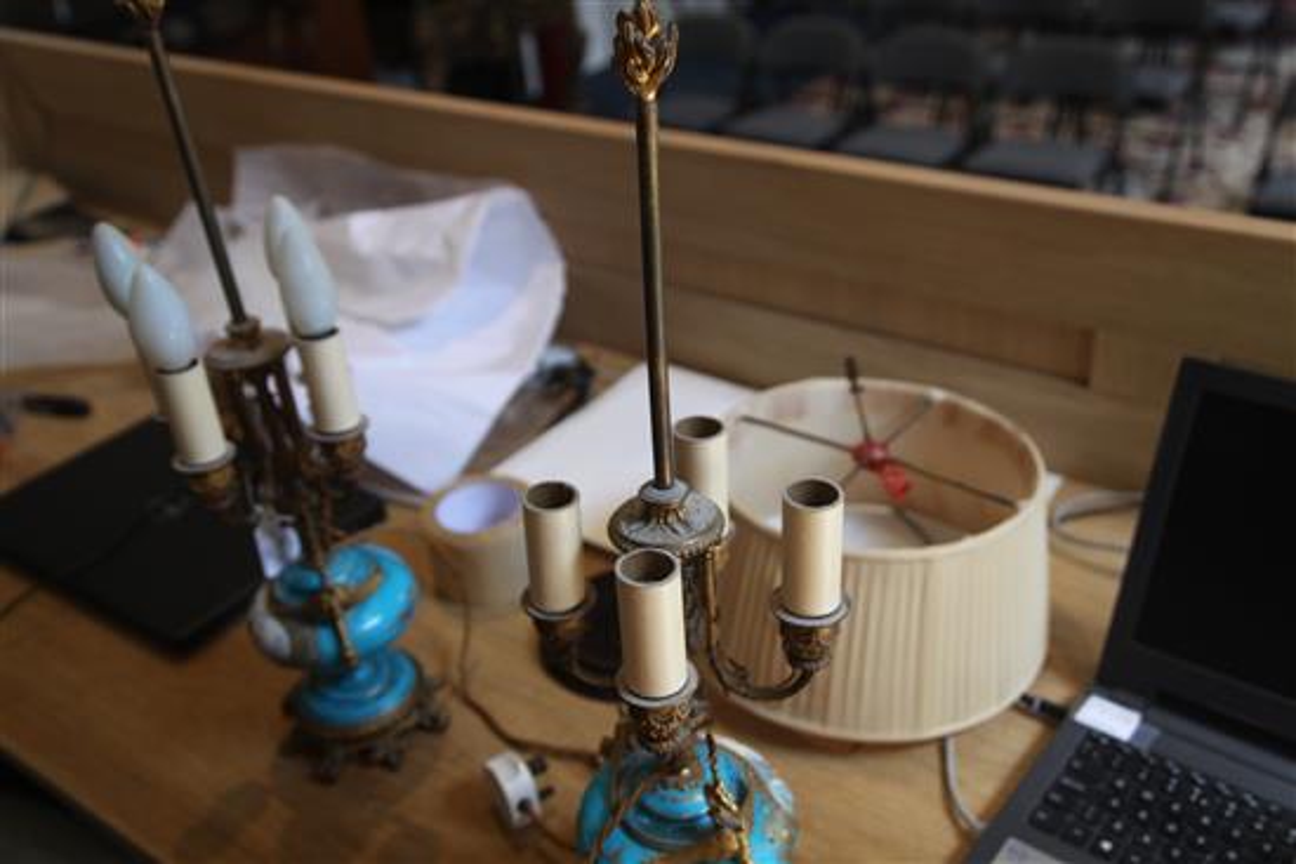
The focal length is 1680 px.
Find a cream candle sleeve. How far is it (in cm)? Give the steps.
Position in the image: (651, 625)
Edge pixels: (646, 549), (656, 698)
Apparent span = sqrt((656 - 646)**2 + (698 - 549)**2) = 149 px
True span ~ 7.5 cm
Depth = focal length * true span / apparent span = 1680 * 7.5 / 149 = 84.6 cm
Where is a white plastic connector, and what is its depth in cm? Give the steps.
Position in the image: (514, 789)
Edge pixels: (503, 754), (524, 827)
Apparent span = sqrt((524 - 503)**2 + (827 - 754)**2) = 76 px
True span ~ 5.0 cm
Depth = focal length * true span / apparent span = 1680 * 5.0 / 76 = 110.5 cm
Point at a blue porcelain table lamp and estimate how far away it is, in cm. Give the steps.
Position in the image: (288, 490)
Edge pixels: (109, 227), (392, 763)
Apparent span = sqrt((392 - 109)**2 + (763 - 227)**2) = 606 px
True span ~ 40.1 cm
Depth = focal length * true span / apparent span = 1680 * 40.1 / 606 = 111.2 cm
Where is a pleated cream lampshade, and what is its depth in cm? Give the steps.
Position in the image: (894, 559)
Edge pixels: (842, 380), (946, 733)
Apparent span = sqrt((946 - 842)**2 + (733 - 380)**2) = 368 px
True span ~ 24.3 cm
Depth = focal length * true span / apparent span = 1680 * 24.3 / 368 = 110.9 cm
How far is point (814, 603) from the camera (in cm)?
89.8
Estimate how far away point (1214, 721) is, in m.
1.107
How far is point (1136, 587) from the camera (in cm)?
111.0
